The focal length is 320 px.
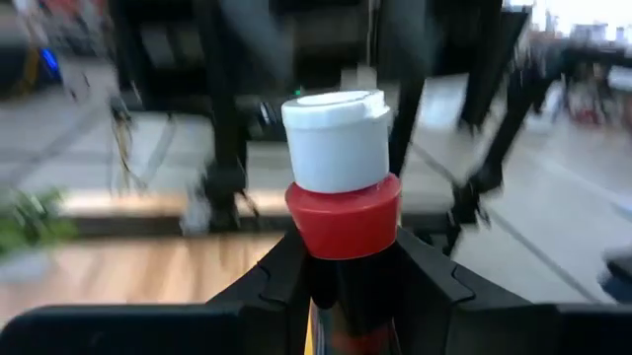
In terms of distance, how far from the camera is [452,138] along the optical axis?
4438mm

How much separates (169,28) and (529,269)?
2569 millimetres

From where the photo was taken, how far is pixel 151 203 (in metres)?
0.733

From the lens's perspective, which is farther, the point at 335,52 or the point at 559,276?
the point at 559,276

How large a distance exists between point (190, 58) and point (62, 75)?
5.459 m

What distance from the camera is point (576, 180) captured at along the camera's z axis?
11.859 feet

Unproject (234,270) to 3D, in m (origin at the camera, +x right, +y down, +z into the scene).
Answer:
(-0.159, 0.169, 0.601)

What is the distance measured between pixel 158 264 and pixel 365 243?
0.609 metres

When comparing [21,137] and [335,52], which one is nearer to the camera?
[335,52]

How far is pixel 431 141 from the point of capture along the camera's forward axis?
13.700 feet

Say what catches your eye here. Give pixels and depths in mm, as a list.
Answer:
- small red paint bottle (343,203): 80 mm

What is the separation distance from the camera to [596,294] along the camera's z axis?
1998 millimetres

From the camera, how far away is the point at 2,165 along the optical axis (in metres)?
2.423

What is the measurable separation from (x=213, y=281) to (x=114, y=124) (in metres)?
0.831

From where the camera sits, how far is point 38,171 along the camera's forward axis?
2.420m

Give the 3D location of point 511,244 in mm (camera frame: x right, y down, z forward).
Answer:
(1442, 474, 2380)

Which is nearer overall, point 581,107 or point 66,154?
point 66,154

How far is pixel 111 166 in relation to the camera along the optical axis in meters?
2.628
